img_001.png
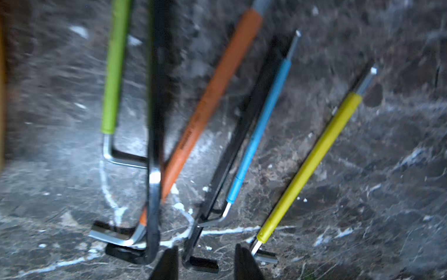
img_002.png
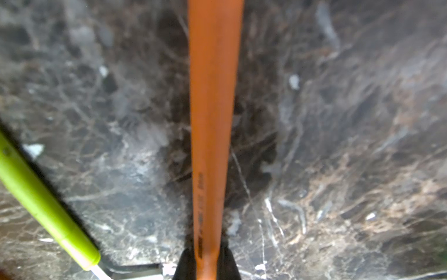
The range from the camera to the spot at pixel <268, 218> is 8 cm.
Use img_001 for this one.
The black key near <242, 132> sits 14 cm from the camera.
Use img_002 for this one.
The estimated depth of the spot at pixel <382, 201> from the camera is 8 cm.
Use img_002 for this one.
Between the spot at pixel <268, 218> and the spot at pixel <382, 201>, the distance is 4 cm.
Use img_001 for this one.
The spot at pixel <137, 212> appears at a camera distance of 16 cm.
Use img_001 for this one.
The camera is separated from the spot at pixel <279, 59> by 13 cm.
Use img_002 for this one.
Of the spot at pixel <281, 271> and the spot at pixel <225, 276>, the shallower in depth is the spot at pixel <225, 276>.
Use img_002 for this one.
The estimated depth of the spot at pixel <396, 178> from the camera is 8 cm.
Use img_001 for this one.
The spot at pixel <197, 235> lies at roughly 17 cm from the camera.
